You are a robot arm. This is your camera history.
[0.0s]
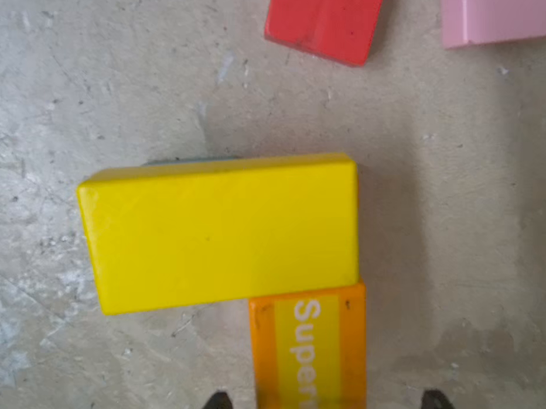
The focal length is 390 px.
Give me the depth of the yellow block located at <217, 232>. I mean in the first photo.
~88 millimetres
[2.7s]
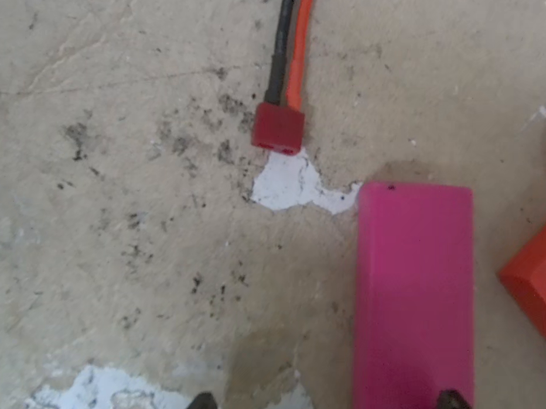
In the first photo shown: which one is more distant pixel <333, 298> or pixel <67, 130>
Pixel <67, 130>
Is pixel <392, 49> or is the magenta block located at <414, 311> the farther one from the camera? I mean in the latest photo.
Pixel <392, 49>
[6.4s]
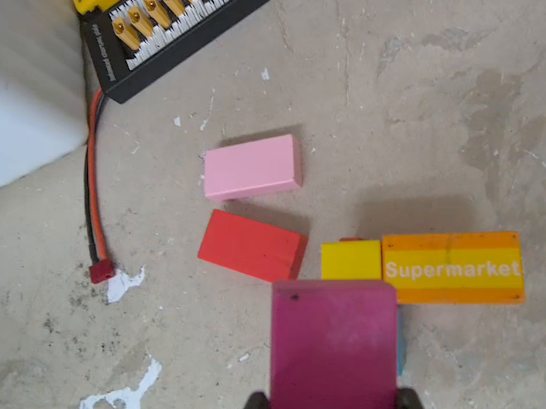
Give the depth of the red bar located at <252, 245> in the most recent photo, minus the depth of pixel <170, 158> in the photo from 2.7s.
118 millimetres
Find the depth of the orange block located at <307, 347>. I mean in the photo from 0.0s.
~97 millimetres
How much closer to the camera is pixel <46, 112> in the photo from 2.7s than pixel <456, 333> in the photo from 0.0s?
34 millimetres
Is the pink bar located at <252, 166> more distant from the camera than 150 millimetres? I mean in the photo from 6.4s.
Yep
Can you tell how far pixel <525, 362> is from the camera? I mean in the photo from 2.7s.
~112 millimetres
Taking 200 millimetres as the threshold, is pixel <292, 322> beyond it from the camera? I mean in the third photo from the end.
Nope
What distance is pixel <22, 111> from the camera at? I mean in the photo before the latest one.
~116 millimetres
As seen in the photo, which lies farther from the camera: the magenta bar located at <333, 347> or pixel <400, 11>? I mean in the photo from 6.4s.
Pixel <400, 11>
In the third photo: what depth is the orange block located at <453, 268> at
~163 millimetres
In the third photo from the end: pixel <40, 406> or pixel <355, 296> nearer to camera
Pixel <355, 296>
